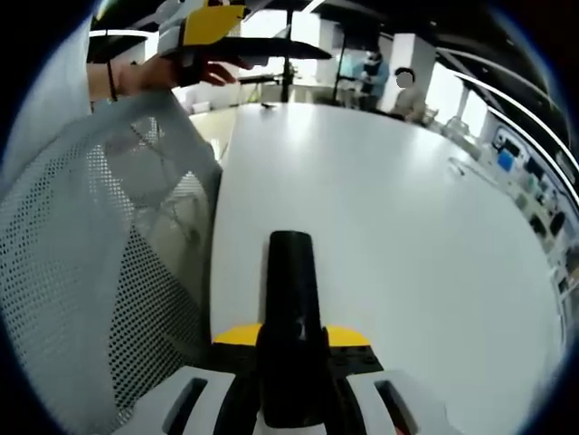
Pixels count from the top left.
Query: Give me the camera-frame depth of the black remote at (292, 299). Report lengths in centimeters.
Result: 11.7
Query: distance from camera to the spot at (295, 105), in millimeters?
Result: 585
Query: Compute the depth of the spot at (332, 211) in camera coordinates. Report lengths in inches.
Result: 8.1
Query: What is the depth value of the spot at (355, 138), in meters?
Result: 0.385
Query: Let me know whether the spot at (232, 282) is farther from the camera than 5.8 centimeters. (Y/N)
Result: Y.
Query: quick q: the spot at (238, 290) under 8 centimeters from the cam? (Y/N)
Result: N.
